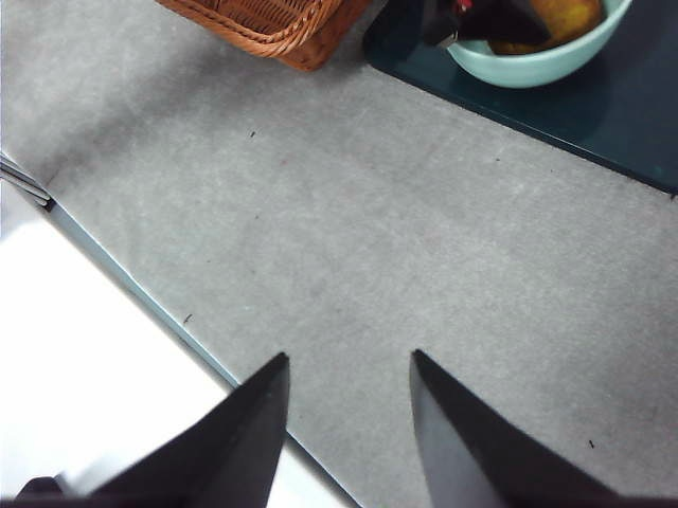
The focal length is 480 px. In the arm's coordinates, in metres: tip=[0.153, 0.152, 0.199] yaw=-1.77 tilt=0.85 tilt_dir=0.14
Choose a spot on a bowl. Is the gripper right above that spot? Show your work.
Bowl: at (530, 69)
Where the gripper would land: (454, 421)
Offset right in the image ≈ 0.067 m
Offset up in the image ≈ 0.191 m
Image right, in the arm's axes = (cos(yaw), sin(yaw)) = (cos(-1.77), sin(-1.77)) = (-0.198, -0.980)
Image up, in the arm's axes = (-sin(yaw), cos(yaw)) = (0.980, -0.198)
Move = offset right × image right + offset up × image up = 0.067 × (-0.198, -0.980) + 0.191 × (0.980, -0.198) = (0.174, -0.103) m
Goal = tip + move = (0.153, 0.152) + (0.174, -0.103) = (0.327, 0.049) m
Length of the move = √(0.174² + (-0.103)²) = 0.202 m
Lined up (within 0.02 m)? 0.202 ≥ 0.02, so no
